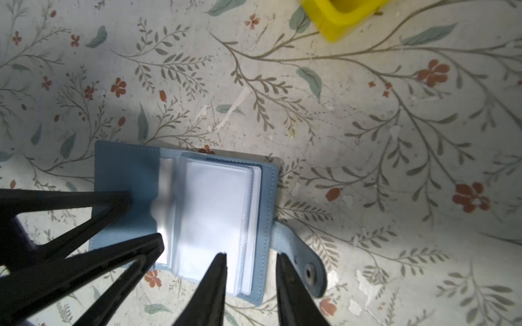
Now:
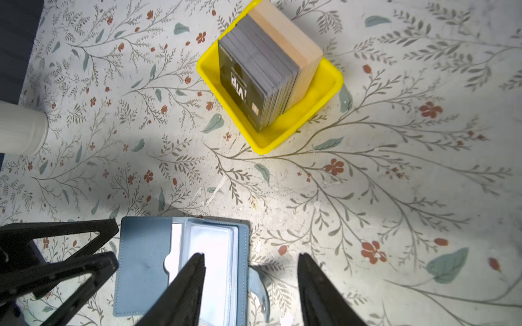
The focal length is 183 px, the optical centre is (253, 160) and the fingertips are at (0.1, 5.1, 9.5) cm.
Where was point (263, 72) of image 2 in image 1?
out of view
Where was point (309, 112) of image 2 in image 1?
out of view
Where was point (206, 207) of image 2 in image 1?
[216, 135]
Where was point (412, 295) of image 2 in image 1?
[516, 251]
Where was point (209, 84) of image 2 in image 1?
out of view
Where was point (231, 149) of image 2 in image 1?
[258, 43]
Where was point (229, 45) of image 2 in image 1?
out of view
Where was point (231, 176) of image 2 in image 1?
[258, 88]
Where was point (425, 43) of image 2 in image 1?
out of view
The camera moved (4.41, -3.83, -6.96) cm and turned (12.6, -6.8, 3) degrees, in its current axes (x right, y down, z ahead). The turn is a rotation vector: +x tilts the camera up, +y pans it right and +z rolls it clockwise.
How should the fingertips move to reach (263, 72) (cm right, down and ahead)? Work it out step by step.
Match in image 1: out of view, so can't triangulate
Depth ≈ 16.4 cm
Right of the camera ≈ 0.9 cm
Down from the camera ≈ -7.3 cm
Offset = (right, down, depth) − fingertips = (0.9, -7.3, 16.4) − (0.1, 5.1, 9.5) = (0.8, -12.4, 6.9) cm
Would closing now pinch that exact spot? no
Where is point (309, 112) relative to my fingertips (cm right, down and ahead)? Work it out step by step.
Match in image 1: out of view, so can't triangulate
Depth ≈ 16.0 cm
Right of the camera ≈ 5.0 cm
Down from the camera ≈ -3.9 cm
Offset = (right, down, depth) − fingertips = (5.0, -3.9, 16.0) − (0.1, 5.1, 9.5) = (4.9, -9.0, 6.5) cm
Would closing now pinch that exact spot? no
